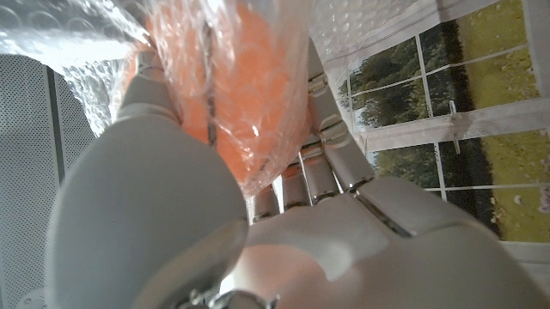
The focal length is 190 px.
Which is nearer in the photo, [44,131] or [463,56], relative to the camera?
[463,56]

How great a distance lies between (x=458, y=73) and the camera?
0.33 m

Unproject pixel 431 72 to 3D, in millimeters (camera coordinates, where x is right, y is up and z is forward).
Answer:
(291, 145, 346)

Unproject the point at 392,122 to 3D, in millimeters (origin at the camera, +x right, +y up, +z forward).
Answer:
(235, 66, 371)

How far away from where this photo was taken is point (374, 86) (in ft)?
1.31

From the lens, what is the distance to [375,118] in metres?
0.39

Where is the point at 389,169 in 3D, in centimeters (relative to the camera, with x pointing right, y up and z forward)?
(22.9, -1.8, 36.9)

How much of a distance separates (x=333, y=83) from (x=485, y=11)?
251mm

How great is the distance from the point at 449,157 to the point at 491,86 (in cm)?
11.8

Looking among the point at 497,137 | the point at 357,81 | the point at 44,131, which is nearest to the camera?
the point at 497,137

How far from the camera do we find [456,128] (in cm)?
32.1

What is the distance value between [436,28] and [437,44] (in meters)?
0.03

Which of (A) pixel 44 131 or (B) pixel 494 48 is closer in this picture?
(B) pixel 494 48

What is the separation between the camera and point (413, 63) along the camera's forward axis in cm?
36.5

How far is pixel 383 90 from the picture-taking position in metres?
0.39

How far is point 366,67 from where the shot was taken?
41.5cm

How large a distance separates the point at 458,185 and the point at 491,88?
15.0cm

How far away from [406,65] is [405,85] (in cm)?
3.6

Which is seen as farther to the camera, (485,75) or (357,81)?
(357,81)

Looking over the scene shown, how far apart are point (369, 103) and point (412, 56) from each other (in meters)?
0.10

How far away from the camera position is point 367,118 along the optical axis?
1.302ft

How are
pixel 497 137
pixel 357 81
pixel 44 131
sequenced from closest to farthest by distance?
1. pixel 497 137
2. pixel 357 81
3. pixel 44 131

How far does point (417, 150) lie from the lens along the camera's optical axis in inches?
13.57
